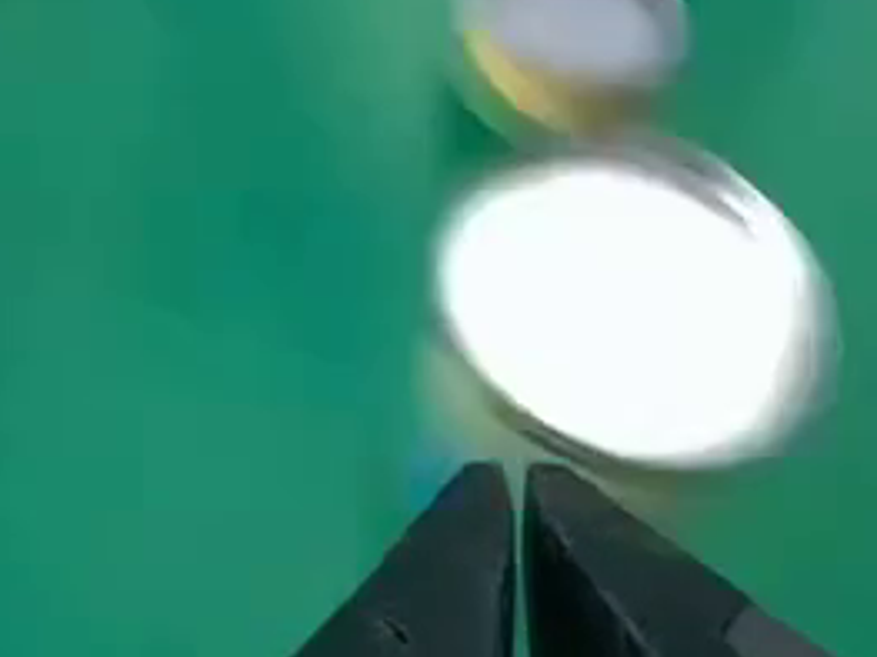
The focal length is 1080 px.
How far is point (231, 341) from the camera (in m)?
0.286
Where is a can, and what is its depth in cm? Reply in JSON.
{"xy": [568, 5], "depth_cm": 31.7}
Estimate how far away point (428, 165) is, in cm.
31.9
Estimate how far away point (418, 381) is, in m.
0.286
